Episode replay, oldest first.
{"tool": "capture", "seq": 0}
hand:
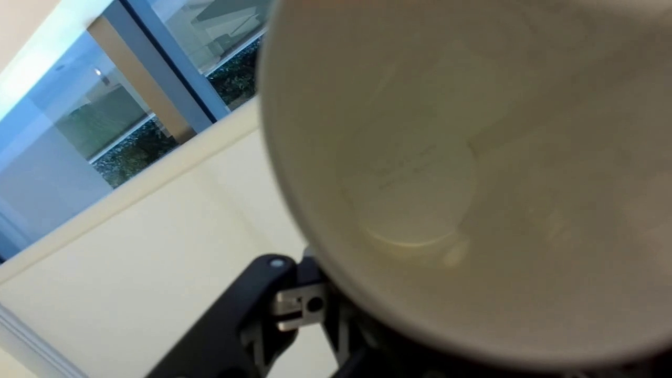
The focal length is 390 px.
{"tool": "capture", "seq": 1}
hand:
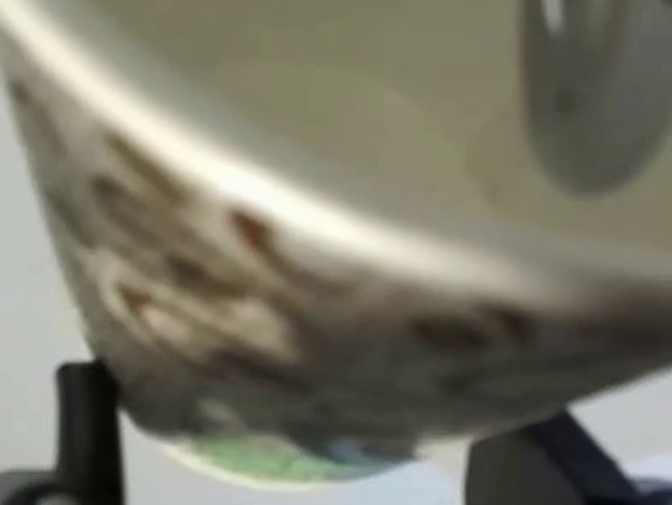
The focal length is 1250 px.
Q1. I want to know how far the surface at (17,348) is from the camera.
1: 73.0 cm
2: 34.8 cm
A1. 1: 73.0 cm

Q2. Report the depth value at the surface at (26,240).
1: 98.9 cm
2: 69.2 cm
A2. 2: 69.2 cm

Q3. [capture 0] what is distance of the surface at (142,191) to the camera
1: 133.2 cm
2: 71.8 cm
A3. 2: 71.8 cm

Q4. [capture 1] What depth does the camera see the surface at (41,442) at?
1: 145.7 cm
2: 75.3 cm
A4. 2: 75.3 cm

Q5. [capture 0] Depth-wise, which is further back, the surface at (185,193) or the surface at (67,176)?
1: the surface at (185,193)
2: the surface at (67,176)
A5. 2: the surface at (67,176)

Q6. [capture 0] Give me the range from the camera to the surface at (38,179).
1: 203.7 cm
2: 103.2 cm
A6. 2: 103.2 cm

